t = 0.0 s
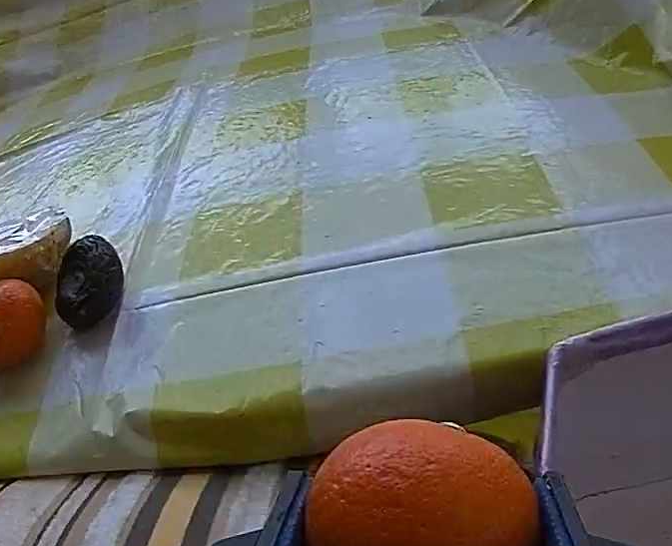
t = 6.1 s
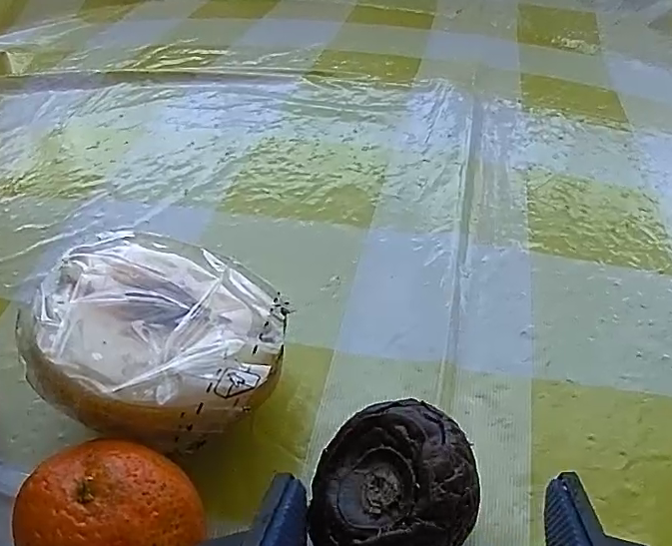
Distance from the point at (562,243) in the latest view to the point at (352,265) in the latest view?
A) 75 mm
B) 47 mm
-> A)
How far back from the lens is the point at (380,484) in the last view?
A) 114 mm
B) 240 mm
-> A)
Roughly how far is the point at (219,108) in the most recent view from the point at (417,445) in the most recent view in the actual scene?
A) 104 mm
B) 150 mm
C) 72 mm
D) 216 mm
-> D)
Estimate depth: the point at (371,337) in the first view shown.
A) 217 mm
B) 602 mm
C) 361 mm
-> A)
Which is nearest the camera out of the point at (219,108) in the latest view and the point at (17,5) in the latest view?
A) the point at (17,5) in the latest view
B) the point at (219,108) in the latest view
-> B)
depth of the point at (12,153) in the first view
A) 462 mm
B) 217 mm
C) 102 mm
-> A)
